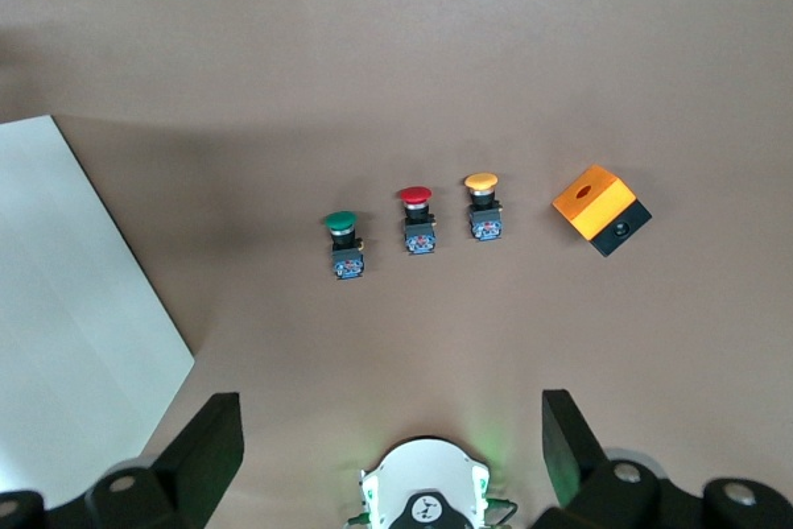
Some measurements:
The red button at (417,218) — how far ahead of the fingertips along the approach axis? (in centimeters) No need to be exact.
45 centimeters

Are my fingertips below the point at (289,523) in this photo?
no

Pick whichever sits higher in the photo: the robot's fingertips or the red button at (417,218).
the red button at (417,218)

